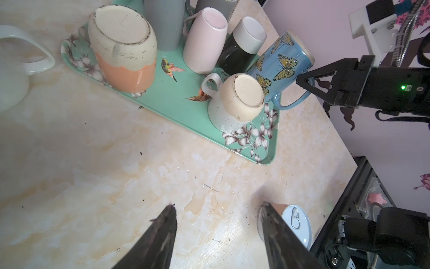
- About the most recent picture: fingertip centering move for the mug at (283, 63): right 13.3 cm and up 6.2 cm
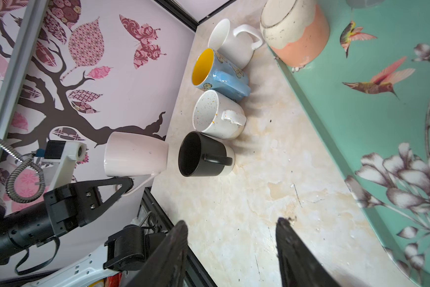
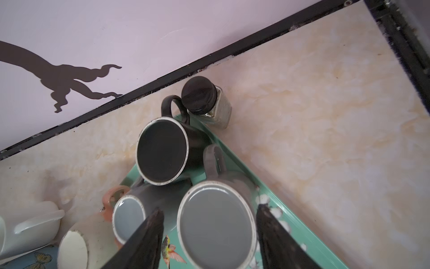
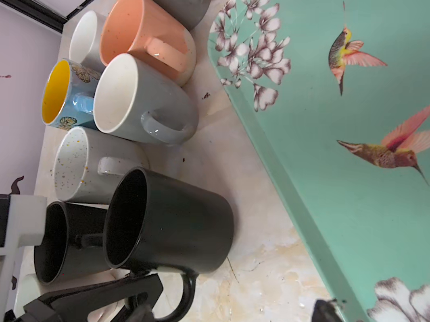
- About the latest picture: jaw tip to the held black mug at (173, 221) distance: 13.7 cm
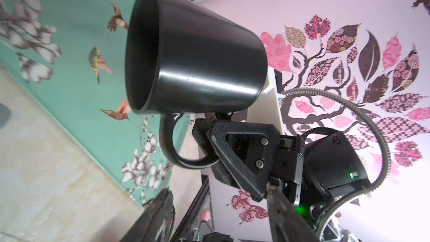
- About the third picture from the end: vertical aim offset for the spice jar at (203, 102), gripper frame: up 3.3 cm
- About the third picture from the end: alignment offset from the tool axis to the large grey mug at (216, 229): right 0.8 cm and down 5.1 cm
